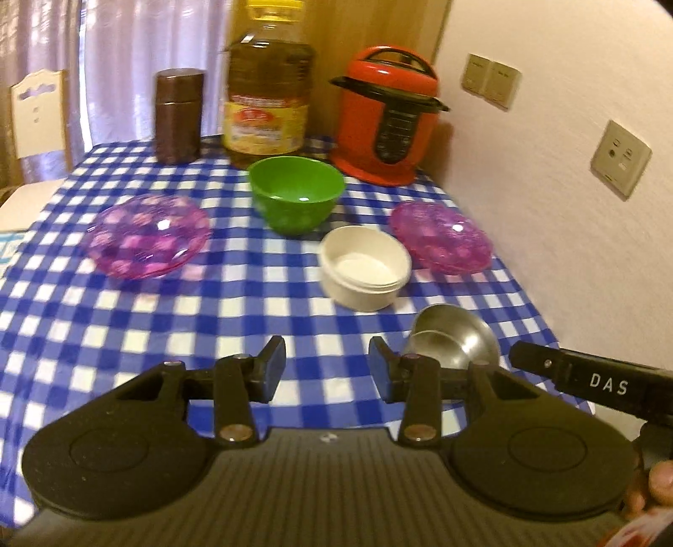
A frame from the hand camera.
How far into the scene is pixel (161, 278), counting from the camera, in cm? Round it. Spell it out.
thirty-six centimetres
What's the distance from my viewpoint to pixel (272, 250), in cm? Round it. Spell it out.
forty-four centimetres
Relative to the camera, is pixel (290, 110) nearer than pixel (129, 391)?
no
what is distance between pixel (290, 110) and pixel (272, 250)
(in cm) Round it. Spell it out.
twenty-seven centimetres
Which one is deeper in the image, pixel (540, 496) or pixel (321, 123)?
pixel (321, 123)
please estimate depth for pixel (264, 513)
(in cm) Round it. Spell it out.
four centimetres
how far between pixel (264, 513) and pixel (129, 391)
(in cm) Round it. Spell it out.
six centimetres
